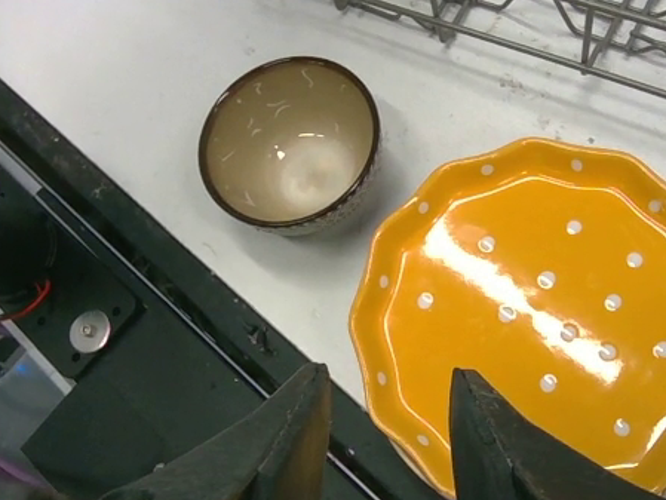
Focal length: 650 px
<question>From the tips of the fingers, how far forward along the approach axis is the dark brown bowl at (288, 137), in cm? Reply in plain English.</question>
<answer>Along the tool axis, the dark brown bowl at (288, 137) sits beyond the tool tip by 27.8 cm.</answer>
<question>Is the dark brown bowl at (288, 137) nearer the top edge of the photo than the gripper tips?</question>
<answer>Yes.</answer>
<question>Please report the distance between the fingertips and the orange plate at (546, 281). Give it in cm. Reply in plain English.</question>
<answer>Right now, the orange plate at (546, 281) is 21.2 cm from the gripper tips.</answer>
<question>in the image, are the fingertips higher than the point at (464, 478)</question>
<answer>Yes.</answer>
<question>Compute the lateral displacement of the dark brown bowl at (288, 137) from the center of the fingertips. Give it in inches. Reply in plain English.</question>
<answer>The sideways correction needed to align the end effector with the dark brown bowl at (288, 137) is 2.8 in left.</answer>
